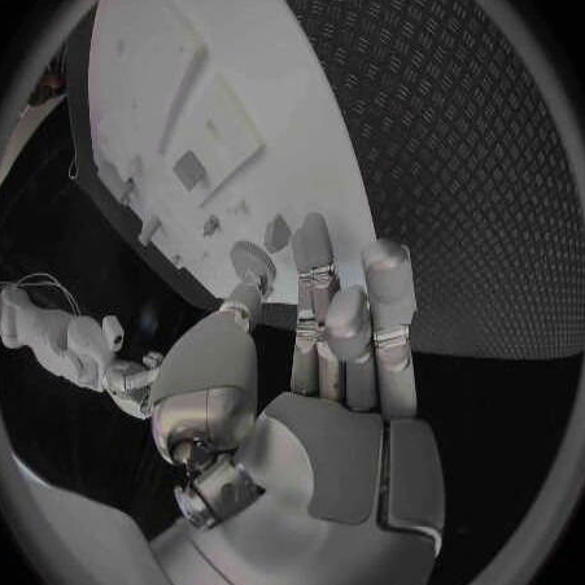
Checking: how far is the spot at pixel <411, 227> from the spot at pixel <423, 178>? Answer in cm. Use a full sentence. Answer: The estimated distance from the spot at pixel <423, 178> to the spot at pixel <411, 227> is 3.3 cm.
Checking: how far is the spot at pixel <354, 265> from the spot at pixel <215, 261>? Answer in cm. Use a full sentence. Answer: The estimated distance from the spot at pixel <215, 261> to the spot at pixel <354, 265> is 20.9 cm.
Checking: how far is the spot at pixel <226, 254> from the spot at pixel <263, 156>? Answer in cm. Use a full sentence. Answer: The estimated distance from the spot at pixel <263, 156> to the spot at pixel <226, 254> is 14.7 cm.
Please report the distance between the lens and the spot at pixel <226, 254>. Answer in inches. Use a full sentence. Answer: From the viewpoint of this photo, the spot at pixel <226, 254> is 9.1 in away.
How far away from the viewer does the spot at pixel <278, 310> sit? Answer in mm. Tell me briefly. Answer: The spot at pixel <278, 310> sits 315 mm from the camera.
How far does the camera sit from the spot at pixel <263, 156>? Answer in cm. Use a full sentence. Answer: Seen from the camera, the spot at pixel <263, 156> lies at a depth of 10.9 cm.
